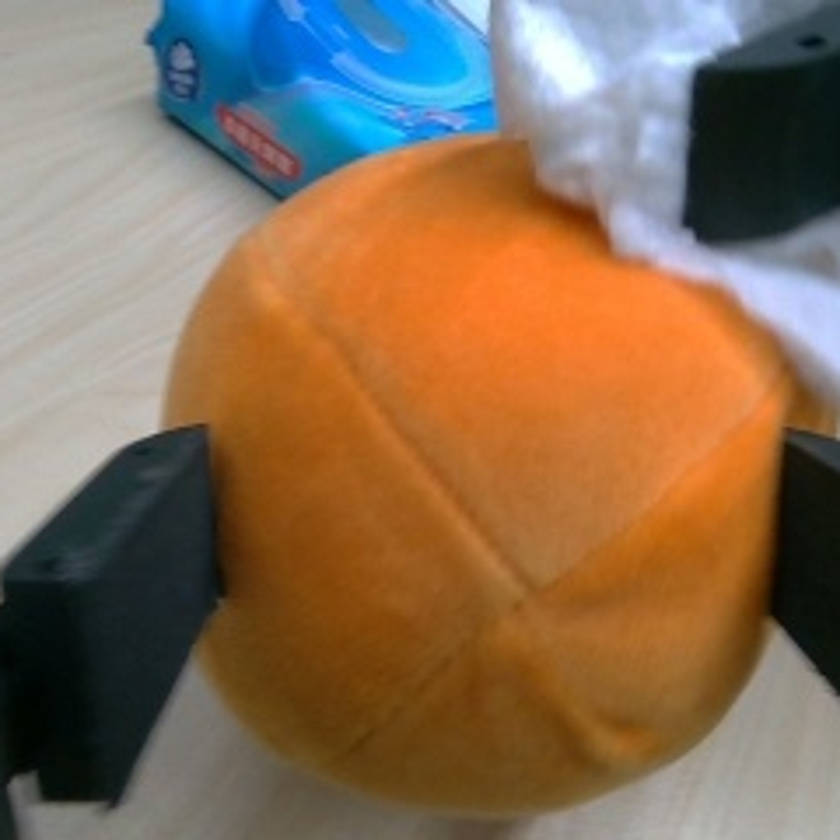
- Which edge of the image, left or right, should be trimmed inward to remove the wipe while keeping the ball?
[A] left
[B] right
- B
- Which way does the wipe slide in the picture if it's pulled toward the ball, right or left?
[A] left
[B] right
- A
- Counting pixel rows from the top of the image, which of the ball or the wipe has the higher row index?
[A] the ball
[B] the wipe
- A
